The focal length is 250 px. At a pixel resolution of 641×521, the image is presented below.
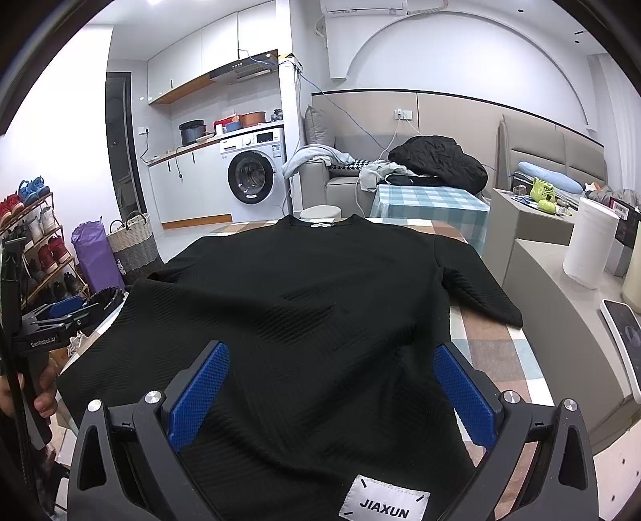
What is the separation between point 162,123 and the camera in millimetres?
2541

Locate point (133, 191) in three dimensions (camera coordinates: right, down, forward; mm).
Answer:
(-2830, -1217, 2523)

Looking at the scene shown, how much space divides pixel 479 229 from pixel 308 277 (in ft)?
3.685

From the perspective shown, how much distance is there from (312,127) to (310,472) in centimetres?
257.1

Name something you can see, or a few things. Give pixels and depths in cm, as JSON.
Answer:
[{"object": "desk", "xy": [493, 344], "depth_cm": 24.1}]

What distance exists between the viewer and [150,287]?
28.0 cm

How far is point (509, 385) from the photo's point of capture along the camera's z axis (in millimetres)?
184

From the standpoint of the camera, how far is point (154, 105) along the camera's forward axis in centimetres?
226.0

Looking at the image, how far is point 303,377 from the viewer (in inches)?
8.81

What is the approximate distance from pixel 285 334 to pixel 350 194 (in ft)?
6.143

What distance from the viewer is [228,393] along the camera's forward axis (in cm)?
20.3

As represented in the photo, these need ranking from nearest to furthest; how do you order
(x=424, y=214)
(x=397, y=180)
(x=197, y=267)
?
(x=197, y=267)
(x=424, y=214)
(x=397, y=180)

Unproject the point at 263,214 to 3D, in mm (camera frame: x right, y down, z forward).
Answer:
(-709, -657, 2483)

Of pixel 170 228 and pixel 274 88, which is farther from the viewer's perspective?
pixel 170 228

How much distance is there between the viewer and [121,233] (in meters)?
1.185

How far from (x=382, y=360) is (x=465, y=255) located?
308 mm

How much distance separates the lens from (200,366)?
0.287ft

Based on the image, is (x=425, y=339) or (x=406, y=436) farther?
(x=425, y=339)
